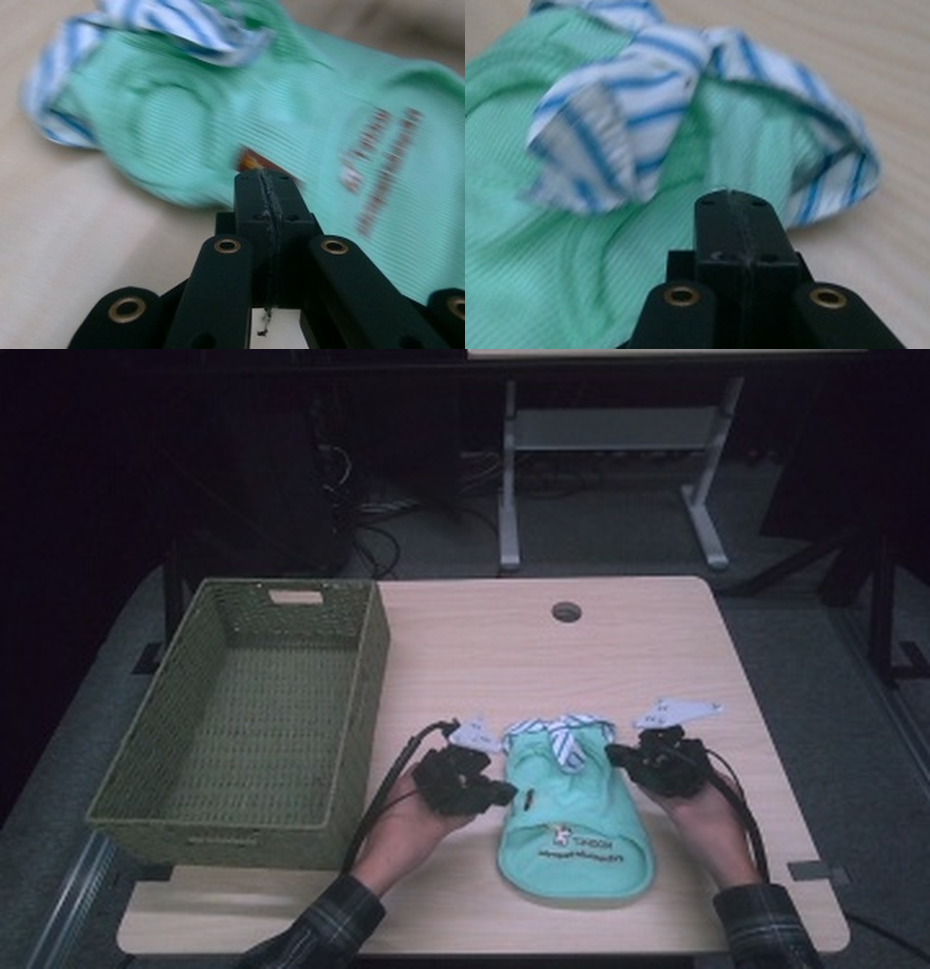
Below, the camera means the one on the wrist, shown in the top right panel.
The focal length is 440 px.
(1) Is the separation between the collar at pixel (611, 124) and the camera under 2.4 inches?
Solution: No.
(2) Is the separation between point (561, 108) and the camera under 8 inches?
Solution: Yes.
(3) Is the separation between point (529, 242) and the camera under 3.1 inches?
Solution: No.
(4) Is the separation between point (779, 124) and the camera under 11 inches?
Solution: Yes.
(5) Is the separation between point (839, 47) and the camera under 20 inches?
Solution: Yes.
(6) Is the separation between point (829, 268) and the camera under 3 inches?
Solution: No.
